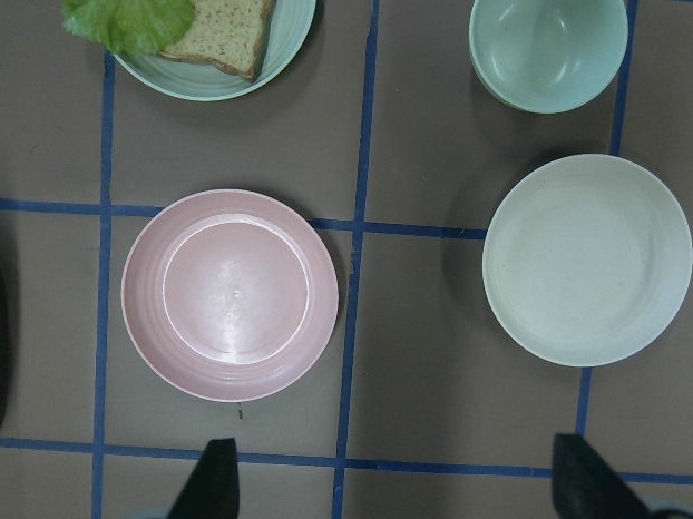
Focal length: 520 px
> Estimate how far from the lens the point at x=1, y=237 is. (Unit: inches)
19.8
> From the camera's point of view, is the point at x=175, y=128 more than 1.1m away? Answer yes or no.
no
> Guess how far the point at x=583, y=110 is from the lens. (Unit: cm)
49.8
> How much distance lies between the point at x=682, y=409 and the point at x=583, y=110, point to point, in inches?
12.6
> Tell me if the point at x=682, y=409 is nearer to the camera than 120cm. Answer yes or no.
yes
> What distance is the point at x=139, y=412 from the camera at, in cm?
51.9
